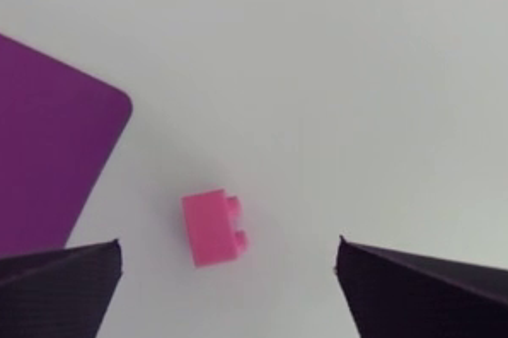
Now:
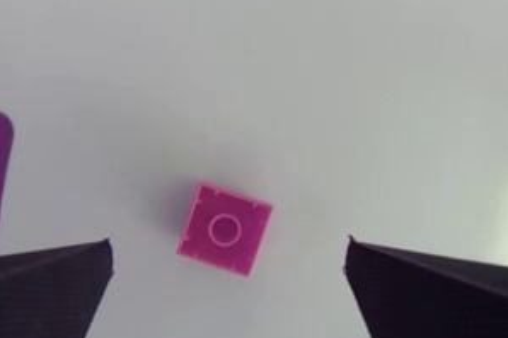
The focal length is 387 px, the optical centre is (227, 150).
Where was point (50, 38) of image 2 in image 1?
[185, 39]
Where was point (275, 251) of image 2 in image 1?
hidden
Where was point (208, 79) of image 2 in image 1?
[323, 106]
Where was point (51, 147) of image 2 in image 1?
[167, 133]
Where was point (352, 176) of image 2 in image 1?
[428, 212]
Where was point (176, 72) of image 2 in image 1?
[296, 94]
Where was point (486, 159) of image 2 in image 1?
out of view
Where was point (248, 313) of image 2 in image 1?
[316, 321]
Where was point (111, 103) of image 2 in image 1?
[234, 107]
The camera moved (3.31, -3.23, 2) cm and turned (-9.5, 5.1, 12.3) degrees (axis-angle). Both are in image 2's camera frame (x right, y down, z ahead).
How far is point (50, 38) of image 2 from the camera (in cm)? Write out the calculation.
In image 1: (185, 39)
Lens distortion: too large to triangulate
Depth ≈ 18.3 cm
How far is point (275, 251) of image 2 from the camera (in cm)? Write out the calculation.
In image 1: hidden, so can't triangulate
Depth ≈ 17.6 cm
